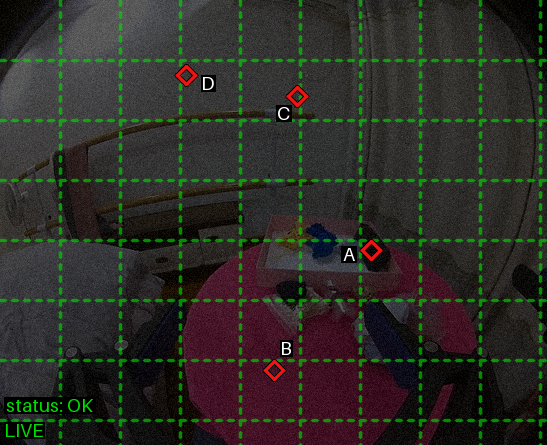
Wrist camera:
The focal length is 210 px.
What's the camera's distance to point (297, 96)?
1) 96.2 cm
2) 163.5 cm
2)
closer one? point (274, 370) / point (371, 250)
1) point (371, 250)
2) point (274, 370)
2)
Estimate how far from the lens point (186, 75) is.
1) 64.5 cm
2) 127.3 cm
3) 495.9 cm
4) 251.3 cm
2)
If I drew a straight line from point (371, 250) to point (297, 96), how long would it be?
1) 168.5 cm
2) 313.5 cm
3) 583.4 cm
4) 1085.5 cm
1)
